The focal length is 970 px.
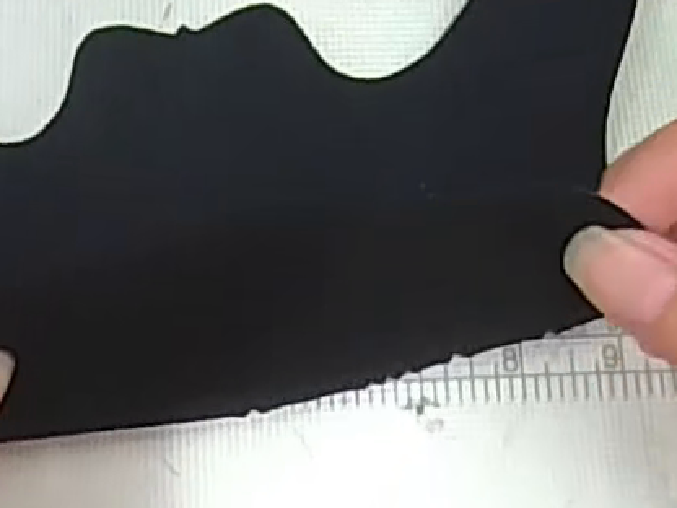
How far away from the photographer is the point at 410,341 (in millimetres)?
239

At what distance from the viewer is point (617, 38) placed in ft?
0.833

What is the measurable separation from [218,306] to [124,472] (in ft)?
0.146

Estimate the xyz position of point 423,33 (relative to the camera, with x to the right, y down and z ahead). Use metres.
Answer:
(0.022, -0.057, 0.252)

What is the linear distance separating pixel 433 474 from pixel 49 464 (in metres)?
0.091

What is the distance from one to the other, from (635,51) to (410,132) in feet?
0.221

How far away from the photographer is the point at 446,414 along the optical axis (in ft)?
0.799

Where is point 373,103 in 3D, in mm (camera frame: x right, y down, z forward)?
(9, -38, 245)

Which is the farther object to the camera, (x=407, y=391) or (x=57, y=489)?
(x=407, y=391)

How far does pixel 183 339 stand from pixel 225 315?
0.45 inches

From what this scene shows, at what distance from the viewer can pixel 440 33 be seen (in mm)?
252

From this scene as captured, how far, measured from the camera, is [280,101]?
241 mm

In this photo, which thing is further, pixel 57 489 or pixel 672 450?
pixel 672 450

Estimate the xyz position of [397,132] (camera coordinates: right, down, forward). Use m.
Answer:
(0.014, -0.030, 0.243)

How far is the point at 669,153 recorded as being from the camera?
0.594 ft

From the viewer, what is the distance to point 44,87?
232 mm

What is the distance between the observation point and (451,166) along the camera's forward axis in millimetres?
243

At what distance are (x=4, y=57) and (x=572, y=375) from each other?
0.161 m

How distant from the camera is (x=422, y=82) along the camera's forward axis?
0.814ft

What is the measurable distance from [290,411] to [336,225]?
0.046 meters
